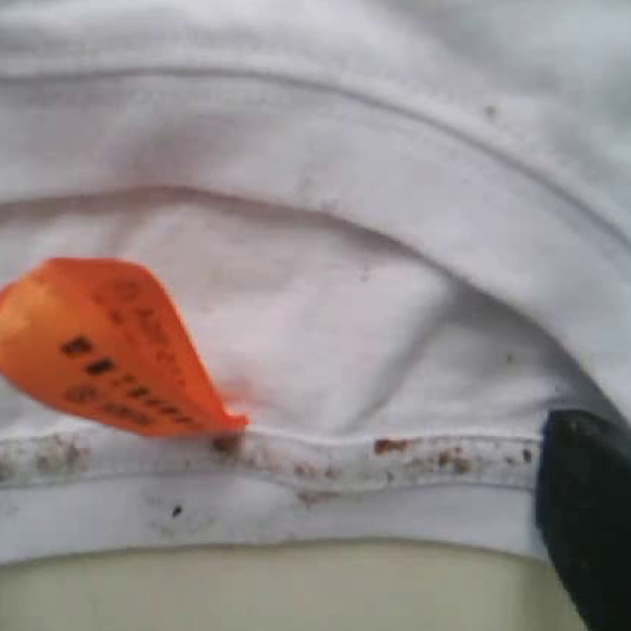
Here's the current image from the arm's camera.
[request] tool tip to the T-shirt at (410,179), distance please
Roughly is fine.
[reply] 5 cm
